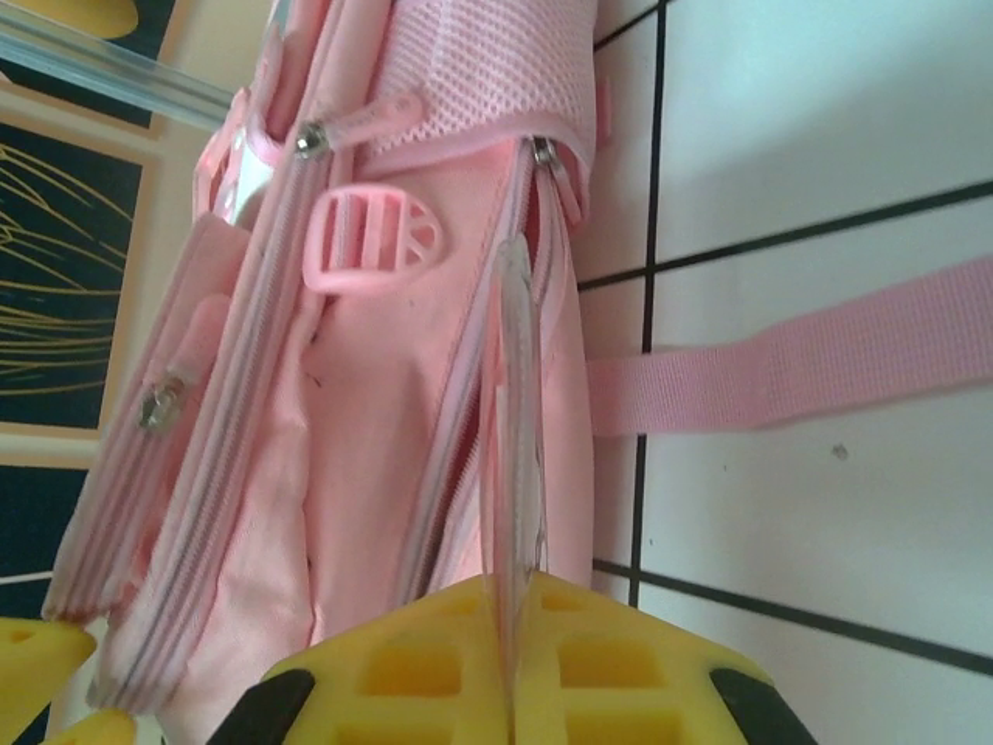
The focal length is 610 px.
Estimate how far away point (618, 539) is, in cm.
20.1
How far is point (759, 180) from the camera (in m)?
0.178
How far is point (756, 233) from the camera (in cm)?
17.6
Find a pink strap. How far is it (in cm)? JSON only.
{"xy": [916, 337], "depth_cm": 14.0}
